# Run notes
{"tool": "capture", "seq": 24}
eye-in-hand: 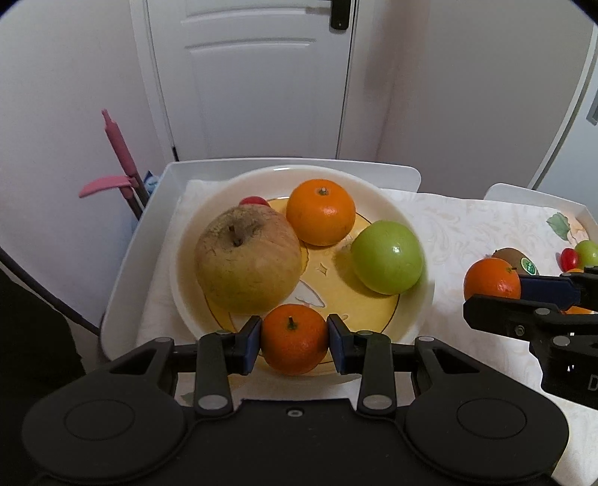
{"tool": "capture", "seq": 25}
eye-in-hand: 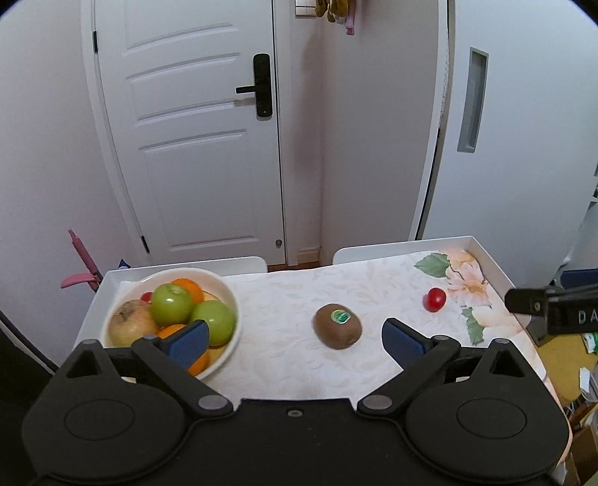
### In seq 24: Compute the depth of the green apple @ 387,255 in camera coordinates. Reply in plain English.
I'd say 7.1 in.

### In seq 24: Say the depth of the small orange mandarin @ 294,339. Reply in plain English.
The small orange mandarin @ 294,339 sits about 5.0 in away.

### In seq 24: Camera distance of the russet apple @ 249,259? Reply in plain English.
6.1 in or so.

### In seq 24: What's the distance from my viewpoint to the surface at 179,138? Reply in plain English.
43.5 in or so.

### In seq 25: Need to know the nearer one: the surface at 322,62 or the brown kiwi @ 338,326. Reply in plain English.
It looks like the brown kiwi @ 338,326 is nearer.

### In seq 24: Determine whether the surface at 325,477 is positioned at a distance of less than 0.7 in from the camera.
No

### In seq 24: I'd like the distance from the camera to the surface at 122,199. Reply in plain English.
33.6 in.

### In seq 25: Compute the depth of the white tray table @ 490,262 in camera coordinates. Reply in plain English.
I'd say 15.7 in.

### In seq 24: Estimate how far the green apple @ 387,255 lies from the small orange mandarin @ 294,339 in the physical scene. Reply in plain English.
About 3.6 in, straight-line.

